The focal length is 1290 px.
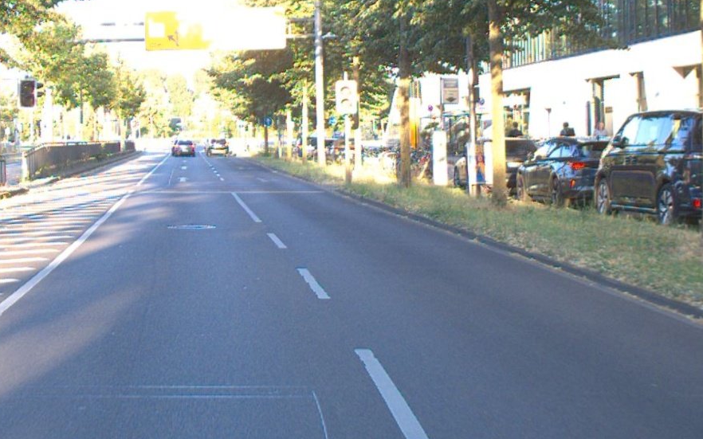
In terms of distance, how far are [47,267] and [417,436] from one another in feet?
30.1

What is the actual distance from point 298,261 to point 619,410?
873cm

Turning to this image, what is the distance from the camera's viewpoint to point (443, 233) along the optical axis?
67.7 feet

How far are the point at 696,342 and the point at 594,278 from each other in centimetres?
440

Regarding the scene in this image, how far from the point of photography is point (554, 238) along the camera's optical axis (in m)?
17.1

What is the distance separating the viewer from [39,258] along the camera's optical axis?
16226 mm

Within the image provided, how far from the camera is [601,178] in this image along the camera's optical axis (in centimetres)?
2444

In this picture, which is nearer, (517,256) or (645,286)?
(645,286)

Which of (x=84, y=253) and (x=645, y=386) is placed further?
(x=84, y=253)

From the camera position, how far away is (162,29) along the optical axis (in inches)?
2270

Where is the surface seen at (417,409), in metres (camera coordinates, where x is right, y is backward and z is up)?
(0.36, -7.35, -1.01)

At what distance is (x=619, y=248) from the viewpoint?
1569 cm

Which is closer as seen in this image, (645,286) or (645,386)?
(645,386)

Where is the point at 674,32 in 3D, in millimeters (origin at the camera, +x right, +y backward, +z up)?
(12443, -50796, 6943)

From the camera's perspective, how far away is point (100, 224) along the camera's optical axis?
22.5 meters

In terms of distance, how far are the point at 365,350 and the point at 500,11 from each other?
646 inches

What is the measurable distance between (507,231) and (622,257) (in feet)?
13.6

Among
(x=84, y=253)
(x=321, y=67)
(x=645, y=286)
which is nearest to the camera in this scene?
(x=645, y=286)

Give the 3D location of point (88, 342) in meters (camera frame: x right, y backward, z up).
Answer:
(-1.91, -9.33, -0.86)

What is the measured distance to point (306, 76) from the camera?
211ft

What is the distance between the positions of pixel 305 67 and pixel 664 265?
5145 cm

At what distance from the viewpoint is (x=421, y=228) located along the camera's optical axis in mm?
21721

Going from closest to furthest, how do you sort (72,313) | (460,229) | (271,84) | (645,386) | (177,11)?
1. (645,386)
2. (72,313)
3. (460,229)
4. (177,11)
5. (271,84)
